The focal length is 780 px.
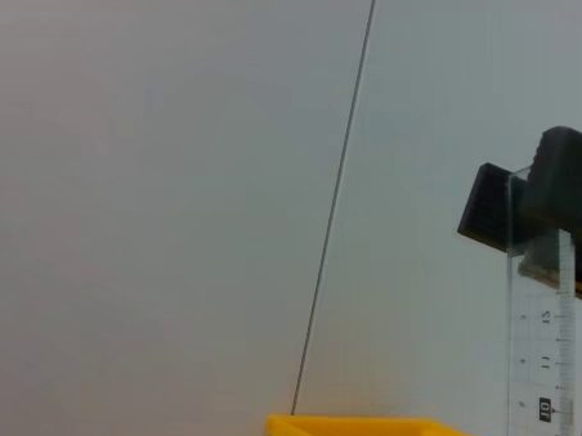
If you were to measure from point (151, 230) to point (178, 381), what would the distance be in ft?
0.270

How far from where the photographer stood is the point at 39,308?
35.8cm

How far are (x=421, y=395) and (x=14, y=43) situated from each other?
36.0 centimetres

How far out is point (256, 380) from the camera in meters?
0.448

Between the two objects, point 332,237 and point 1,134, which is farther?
point 332,237

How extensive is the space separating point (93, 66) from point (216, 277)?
0.414ft

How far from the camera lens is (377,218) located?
19.79 inches

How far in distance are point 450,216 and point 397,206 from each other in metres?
0.058

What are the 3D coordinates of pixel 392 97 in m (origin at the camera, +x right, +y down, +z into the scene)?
(0.064, -0.077, 0.500)

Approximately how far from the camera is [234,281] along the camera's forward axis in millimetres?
430

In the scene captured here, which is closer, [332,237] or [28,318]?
[28,318]

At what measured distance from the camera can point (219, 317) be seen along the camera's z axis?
42.6 cm

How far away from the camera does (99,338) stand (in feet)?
1.245

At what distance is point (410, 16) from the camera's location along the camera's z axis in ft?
1.651

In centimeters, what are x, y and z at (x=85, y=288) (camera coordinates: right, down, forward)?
(-9.6, 3.3, 37.2)

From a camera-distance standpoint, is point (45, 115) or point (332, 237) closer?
point (45, 115)

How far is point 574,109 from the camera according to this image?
65.2 centimetres
